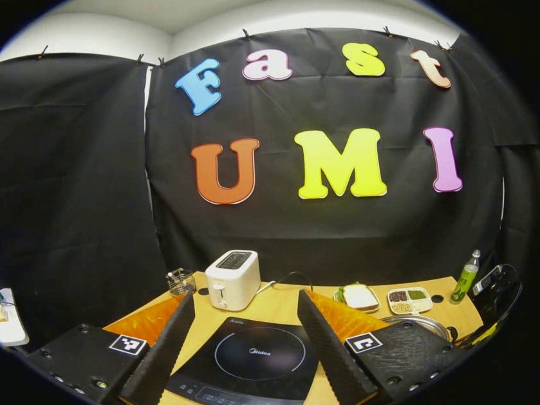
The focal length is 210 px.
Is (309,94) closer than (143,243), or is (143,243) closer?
(309,94)

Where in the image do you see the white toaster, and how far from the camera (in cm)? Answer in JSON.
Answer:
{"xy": [233, 279], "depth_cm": 51.7}

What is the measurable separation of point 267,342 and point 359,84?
102.1 centimetres

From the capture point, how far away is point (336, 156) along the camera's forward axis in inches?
28.28

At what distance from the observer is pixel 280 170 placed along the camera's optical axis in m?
0.77

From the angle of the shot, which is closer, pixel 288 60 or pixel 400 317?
pixel 400 317

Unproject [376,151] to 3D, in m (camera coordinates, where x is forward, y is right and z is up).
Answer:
(0.679, 0.406, 0.216)

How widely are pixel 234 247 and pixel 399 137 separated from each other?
2.772 ft

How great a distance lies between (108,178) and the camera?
0.70 metres

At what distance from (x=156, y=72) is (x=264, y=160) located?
0.94 m

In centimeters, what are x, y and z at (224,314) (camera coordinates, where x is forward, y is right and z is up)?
(52.6, -13.0, -38.6)

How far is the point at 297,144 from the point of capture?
0.74 meters

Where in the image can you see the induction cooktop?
(251,364)

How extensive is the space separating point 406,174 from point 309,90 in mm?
525

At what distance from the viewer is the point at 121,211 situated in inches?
29.47

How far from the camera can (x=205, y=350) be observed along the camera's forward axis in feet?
1.05

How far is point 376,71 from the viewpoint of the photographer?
62.7 cm

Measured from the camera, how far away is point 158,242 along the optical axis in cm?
89.8

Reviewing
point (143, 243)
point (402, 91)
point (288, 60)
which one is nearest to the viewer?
point (402, 91)
